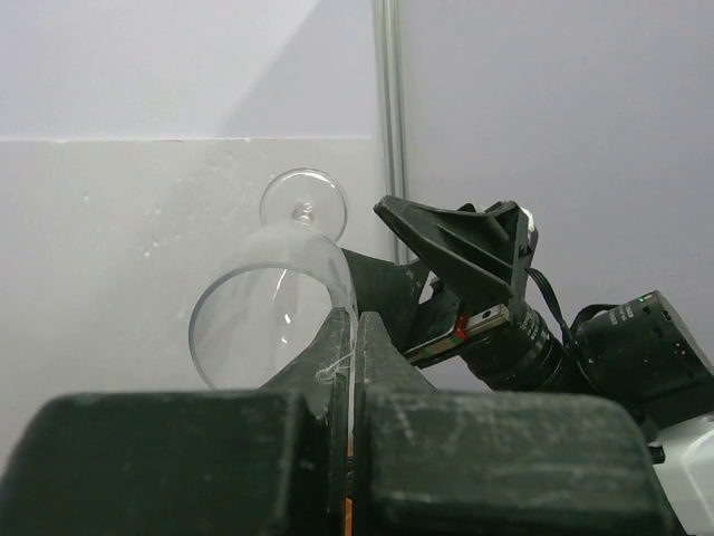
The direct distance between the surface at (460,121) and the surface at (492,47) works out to 11 cm.
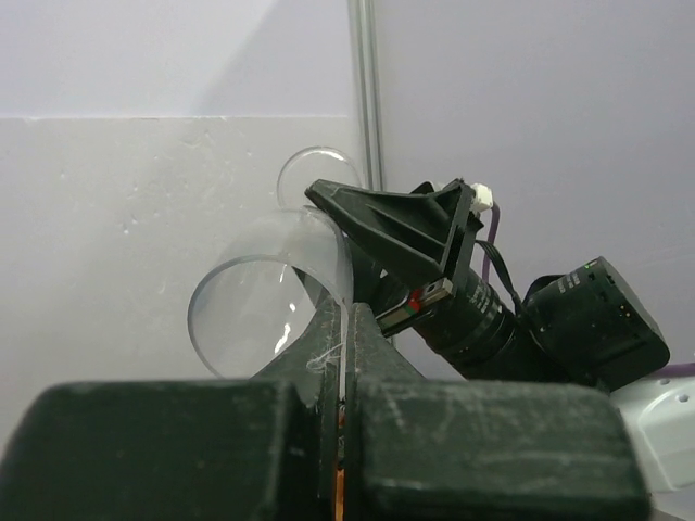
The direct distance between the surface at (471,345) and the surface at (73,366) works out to 41 cm.
